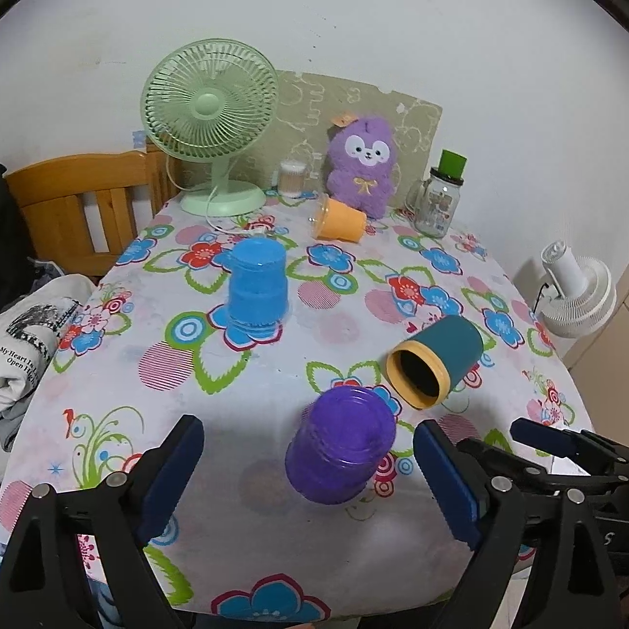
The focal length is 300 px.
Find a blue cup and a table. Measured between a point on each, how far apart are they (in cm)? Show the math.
Blue cup: pixel (258, 288), depth ≈ 28.1 cm
Table: pixel (255, 382), depth ≈ 27.0 cm
Gap in the image plane ≈ 8.9 cm
Depth gap = 28.1 − 27.0 = 1.1 cm
Distance = √(gap in the image plane² + depth gap²) = √(8.9² + 1.1²) = 9.0 cm
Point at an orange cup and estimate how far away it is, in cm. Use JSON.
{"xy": [340, 220], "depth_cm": 43.7}
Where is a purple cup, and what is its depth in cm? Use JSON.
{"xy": [342, 445], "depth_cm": 15.4}
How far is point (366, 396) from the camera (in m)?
0.18
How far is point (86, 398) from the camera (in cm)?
22.4
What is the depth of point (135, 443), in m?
0.21
